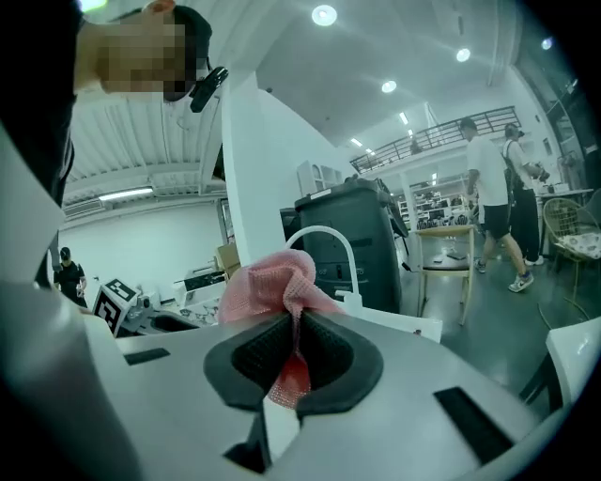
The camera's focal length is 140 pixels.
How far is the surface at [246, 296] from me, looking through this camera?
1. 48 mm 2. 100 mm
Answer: 2
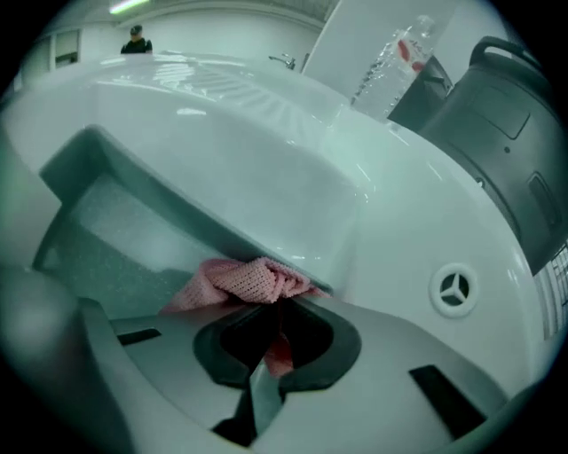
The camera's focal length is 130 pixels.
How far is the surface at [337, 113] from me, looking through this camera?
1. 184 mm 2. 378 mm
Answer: 1
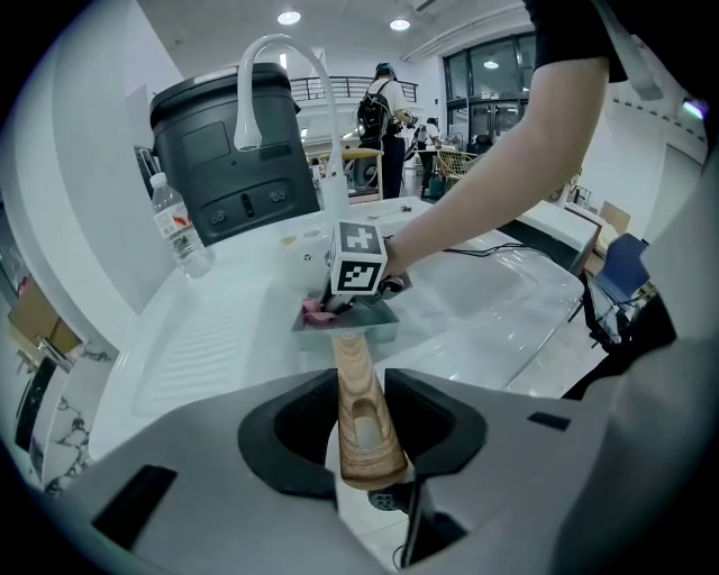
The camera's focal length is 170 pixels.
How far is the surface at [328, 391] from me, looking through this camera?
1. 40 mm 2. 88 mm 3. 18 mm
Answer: 2
